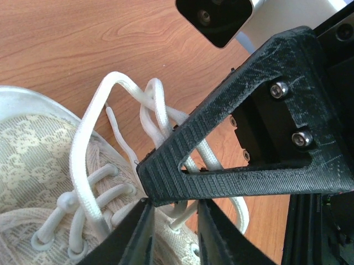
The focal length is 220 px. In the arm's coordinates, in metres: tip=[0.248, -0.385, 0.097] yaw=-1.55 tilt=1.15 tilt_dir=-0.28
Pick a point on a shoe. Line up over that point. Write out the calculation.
Shoe: at (33, 143)
Spot straight below the gripper: (176, 211)
Error right in the image: about -0.065 m
Error up in the image: about 0.037 m
Image right, in the arm's axes = (cos(yaw), sin(yaw)) = (cos(-1.55), sin(-1.55)) = (0.021, -1.000)
Image up, in the arm's axes = (-sin(yaw), cos(yaw)) = (1.000, 0.021)
Move = error right * image right + error up * image up = -0.065 * (0.021, -1.000) + 0.037 * (1.000, 0.021) = (0.036, 0.066) m
New position = tip + move = (0.248, -0.385) + (0.036, 0.066) = (0.284, -0.319) m
Distance to move = sqrt(0.036^2 + 0.066^2) = 0.075 m
Already lined up (within 0.02 m)? 0.075 >= 0.02, so no
